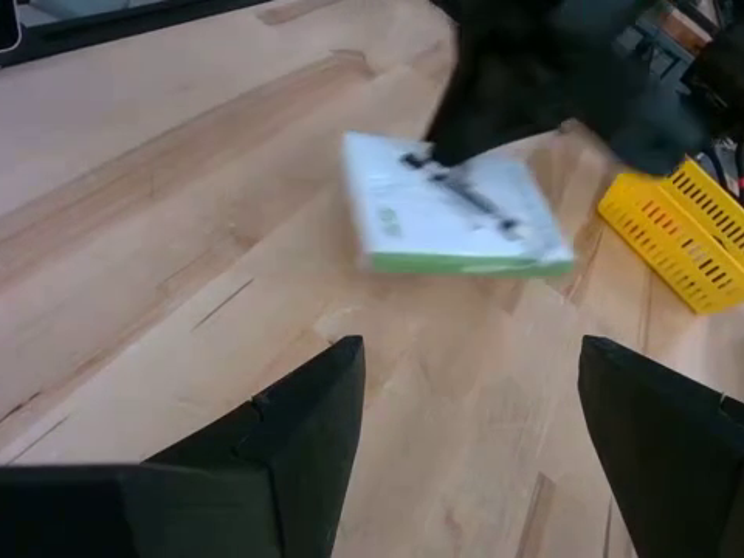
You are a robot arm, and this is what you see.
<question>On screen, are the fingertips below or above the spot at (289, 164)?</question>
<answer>In the shot, the fingertips are below the spot at (289, 164).</answer>
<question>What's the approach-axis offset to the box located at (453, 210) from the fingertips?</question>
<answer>The box located at (453, 210) is 12.8 centimeters ahead.</answer>
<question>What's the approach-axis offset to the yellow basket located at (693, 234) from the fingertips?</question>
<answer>The yellow basket located at (693, 234) is 27.8 centimeters ahead.</answer>
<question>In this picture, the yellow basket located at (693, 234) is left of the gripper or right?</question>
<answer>For the yellow basket located at (693, 234), it's right.</answer>
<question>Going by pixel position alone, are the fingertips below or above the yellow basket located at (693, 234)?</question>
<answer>In the 2D image, the fingertips are below the yellow basket located at (693, 234).</answer>
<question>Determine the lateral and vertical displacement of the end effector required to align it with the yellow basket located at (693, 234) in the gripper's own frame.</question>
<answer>In the end effector's frame, pointing the fingers straight at the yellow basket located at (693, 234) calls for a shift of 18.8 centimeters to the right and 5.0 centimeters down.</answer>
